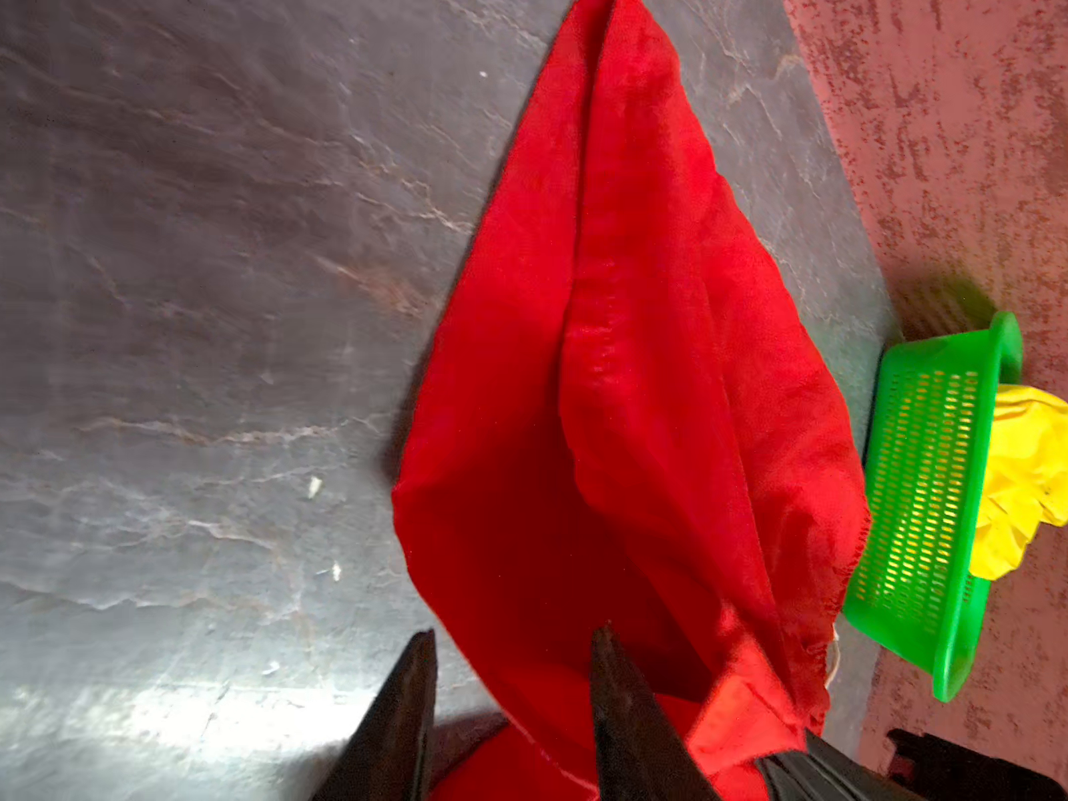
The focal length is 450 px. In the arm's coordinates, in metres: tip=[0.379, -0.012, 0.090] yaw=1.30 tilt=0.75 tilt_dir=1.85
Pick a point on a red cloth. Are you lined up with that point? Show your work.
Red cloth: at (619, 326)
Where the gripper would land if lowered vertically: (365, 535)
Offset right in the image ≈ 0.101 m
Offset up in the image ≈ 0.069 m
Image right, in the arm's axes = (cos(yaw), sin(yaw)) = (cos(1.30), sin(1.30)) = (0.267, 0.964)
Image up, in the arm's axes = (-sin(yaw), cos(yaw)) = (-0.964, 0.267)
Move = offset right * image right + offset up * image up = 0.101 * (0.267, 0.964) + 0.069 * (-0.964, 0.267) = (-0.040, 0.116) m
Target = tip + move = (0.379, -0.012) + (-0.040, 0.116) = (0.339, 0.104) m
Distance to move = sqrt((-0.040)^2 + 0.116^2) = 0.123 m
Lined up (within 0.02 m)? 0.123 >= 0.02, so no
